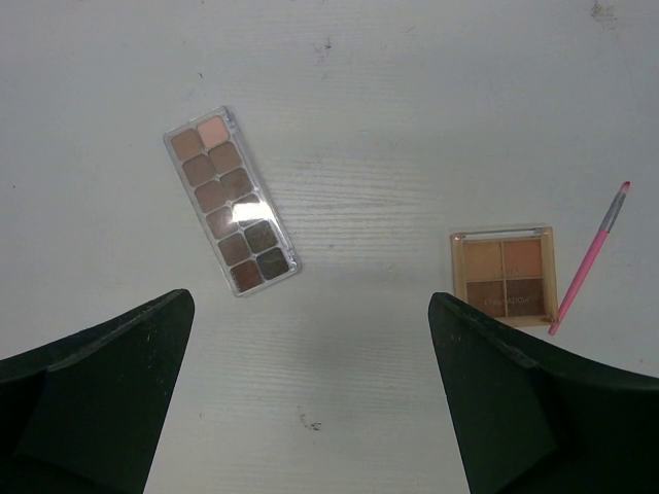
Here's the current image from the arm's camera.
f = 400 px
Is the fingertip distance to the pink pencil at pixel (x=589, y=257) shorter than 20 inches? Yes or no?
Yes.

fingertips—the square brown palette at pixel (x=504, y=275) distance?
7.0 inches.

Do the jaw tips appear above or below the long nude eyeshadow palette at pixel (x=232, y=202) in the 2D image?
Below.

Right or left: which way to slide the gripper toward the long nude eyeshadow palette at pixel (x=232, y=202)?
Left.

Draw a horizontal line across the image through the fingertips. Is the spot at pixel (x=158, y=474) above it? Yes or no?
No.

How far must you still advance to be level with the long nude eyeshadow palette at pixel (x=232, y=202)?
5.1 inches.

